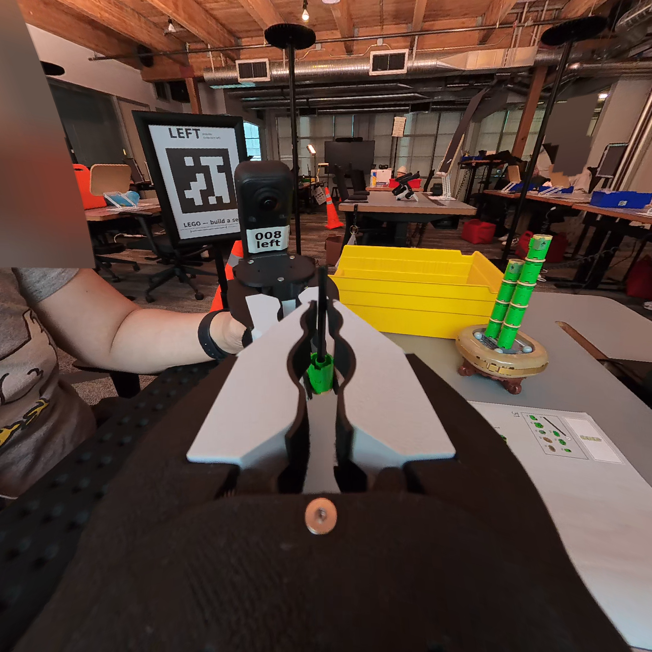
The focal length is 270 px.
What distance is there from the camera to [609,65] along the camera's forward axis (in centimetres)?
450.8

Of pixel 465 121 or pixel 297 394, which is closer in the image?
pixel 297 394

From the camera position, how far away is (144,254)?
3544 mm

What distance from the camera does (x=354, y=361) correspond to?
0.093 meters

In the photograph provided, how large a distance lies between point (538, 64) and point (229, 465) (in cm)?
763.9

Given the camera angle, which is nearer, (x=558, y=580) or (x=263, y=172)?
(x=558, y=580)

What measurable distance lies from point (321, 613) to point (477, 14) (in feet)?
25.432

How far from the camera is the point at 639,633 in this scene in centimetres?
16.1

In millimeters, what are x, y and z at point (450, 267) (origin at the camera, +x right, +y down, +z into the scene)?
(266, -125, 582)

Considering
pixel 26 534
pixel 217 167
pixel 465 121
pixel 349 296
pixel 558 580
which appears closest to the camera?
pixel 558 580

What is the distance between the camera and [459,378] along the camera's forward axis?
370 mm

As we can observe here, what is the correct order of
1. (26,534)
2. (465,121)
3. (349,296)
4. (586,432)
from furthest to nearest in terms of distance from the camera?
(465,121), (349,296), (586,432), (26,534)

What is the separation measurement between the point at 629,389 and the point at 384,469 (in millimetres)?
507

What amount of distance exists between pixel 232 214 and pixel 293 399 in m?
0.853

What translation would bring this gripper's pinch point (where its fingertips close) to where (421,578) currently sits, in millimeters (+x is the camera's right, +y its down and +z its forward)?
(17, 53, -110)

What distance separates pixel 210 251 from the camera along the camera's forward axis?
3.371 meters

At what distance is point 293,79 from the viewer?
2.268 meters

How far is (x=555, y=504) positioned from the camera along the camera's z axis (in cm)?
22.7

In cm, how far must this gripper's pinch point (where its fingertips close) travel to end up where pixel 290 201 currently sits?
12.3

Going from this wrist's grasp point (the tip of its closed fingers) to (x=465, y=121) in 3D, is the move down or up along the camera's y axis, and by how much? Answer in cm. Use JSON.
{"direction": "up", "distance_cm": 126.9}

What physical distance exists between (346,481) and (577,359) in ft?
1.317

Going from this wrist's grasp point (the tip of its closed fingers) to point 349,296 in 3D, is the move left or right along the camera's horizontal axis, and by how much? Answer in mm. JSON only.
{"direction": "right", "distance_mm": 40}

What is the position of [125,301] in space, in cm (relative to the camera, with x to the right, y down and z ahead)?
(-29.1, -3.5, 39.8)

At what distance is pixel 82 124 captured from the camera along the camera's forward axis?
4.800 metres

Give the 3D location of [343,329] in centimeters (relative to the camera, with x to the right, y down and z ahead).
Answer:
(0.7, 0.1, 10.8)

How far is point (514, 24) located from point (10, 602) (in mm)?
7630

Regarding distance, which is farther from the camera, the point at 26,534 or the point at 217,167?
the point at 217,167
